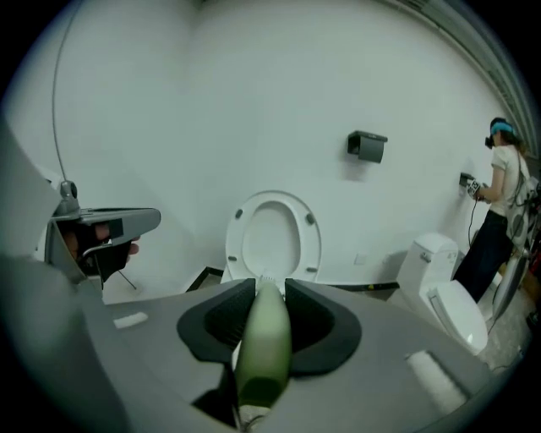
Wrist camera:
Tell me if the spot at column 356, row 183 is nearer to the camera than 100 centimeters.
yep
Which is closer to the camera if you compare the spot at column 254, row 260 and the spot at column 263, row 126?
the spot at column 254, row 260
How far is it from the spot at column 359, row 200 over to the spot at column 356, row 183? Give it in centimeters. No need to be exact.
10 centimeters
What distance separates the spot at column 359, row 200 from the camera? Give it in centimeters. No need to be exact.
64 centimeters
